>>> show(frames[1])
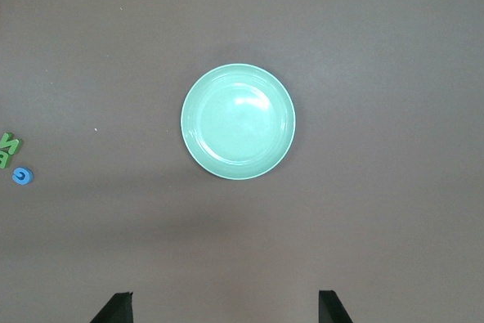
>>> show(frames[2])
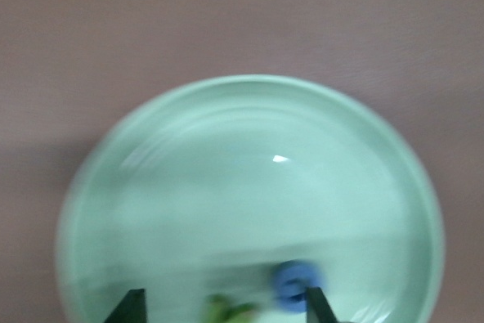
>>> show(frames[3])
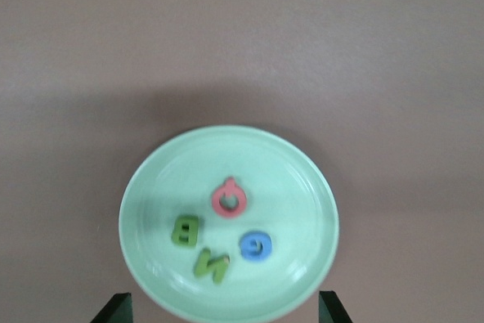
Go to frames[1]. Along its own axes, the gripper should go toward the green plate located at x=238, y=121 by 0 in to the right and 5 in up.
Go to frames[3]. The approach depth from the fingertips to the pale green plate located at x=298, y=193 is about 5 in.
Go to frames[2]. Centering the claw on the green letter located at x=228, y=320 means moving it 0 in to the right and 1 in down.
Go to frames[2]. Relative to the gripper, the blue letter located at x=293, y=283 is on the right.
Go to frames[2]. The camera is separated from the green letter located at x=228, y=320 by 8 in.
